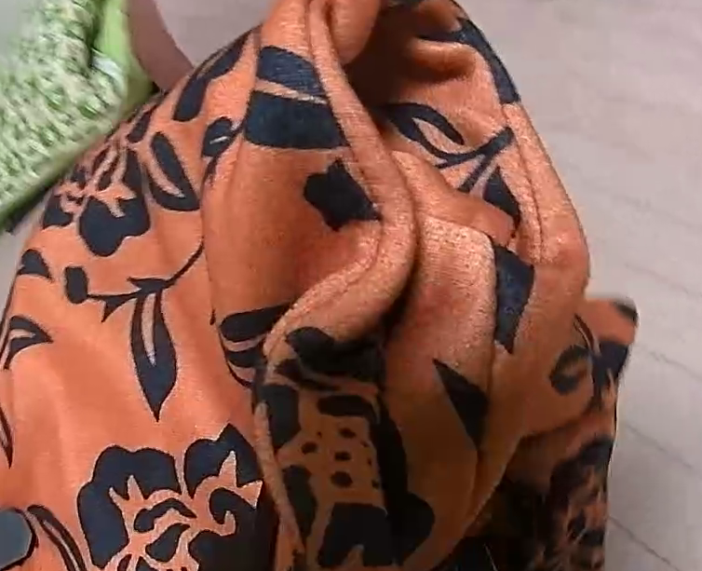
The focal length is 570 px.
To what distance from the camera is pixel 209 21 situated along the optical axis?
61.2 cm

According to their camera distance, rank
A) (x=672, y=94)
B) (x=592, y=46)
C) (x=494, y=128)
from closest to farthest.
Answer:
(x=494, y=128), (x=672, y=94), (x=592, y=46)

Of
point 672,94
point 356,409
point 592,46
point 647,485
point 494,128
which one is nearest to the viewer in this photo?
point 356,409

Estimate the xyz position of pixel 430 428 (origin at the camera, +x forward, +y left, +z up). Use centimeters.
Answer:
(8.1, -1.2, -2.1)

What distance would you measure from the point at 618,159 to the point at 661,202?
0.135 ft

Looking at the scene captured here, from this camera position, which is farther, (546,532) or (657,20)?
(657,20)

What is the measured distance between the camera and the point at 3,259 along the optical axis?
81.6cm

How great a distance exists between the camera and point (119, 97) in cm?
66.4

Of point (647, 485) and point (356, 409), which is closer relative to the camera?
point (356, 409)

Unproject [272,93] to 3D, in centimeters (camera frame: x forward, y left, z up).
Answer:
(8.6, 1.2, 3.0)

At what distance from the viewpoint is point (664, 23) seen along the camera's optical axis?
32.0 centimetres

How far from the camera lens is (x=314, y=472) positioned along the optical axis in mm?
73

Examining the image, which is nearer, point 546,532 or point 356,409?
point 356,409

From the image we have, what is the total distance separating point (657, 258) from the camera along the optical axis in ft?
0.77

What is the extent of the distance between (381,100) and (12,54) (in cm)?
87.5

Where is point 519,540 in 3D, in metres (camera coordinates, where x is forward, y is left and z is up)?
(0.103, -0.034, -0.050)

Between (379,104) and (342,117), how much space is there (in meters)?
0.02

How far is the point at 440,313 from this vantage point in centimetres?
8.3

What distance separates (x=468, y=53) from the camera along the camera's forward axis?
0.10 meters

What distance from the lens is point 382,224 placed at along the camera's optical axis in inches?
3.36

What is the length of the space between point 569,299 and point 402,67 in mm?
54

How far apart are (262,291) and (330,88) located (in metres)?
0.03

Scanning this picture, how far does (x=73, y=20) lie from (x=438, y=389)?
2.668 feet
